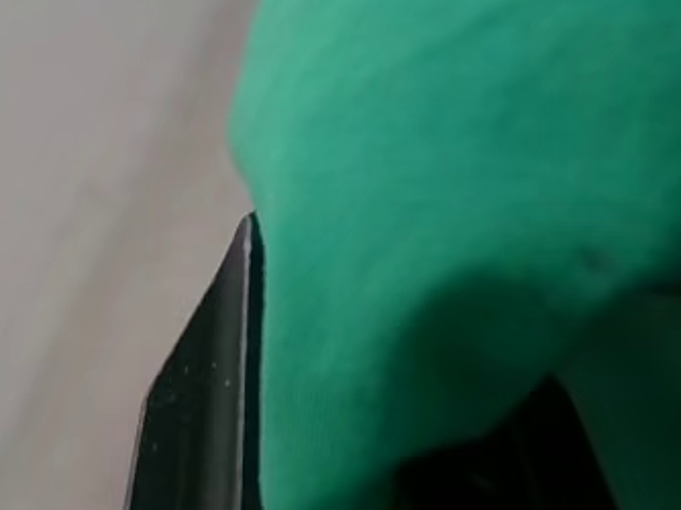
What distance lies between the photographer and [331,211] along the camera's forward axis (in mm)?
64

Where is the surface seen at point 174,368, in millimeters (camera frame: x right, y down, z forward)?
(-15, 10, 74)

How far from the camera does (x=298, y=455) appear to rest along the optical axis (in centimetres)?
6.3

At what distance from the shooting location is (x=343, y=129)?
6.4cm

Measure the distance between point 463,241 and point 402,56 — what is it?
0.051 feet

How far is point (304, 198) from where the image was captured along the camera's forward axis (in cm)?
6.5

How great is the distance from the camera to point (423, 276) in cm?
6.0

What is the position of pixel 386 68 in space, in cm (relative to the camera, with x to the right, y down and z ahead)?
(0.4, -1.5, 6.3)

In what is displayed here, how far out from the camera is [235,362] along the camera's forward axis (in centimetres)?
6.8

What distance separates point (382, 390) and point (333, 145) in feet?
0.06

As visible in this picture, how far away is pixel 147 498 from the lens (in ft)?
0.22

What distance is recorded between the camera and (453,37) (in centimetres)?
6.1

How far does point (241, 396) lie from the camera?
66 mm

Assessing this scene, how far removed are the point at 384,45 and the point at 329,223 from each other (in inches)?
0.58

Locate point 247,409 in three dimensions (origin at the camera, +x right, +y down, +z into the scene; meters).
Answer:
(-0.008, 0.012, 0.066)

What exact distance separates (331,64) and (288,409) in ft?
0.09

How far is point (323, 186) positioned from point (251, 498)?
24mm
